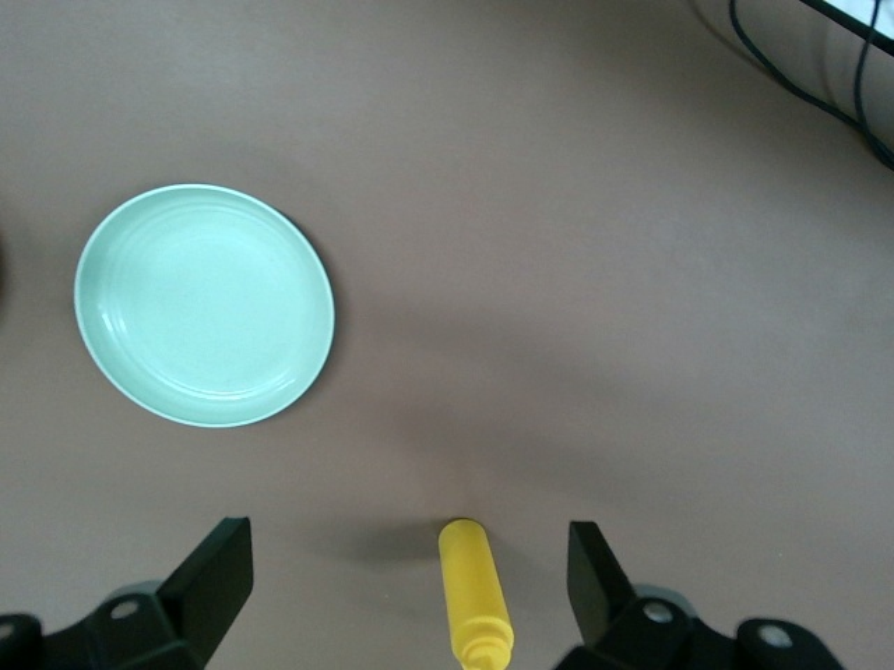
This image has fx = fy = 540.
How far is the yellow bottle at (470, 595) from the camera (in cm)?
43.8
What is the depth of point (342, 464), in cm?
50.6
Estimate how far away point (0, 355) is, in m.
0.450
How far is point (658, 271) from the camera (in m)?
0.487
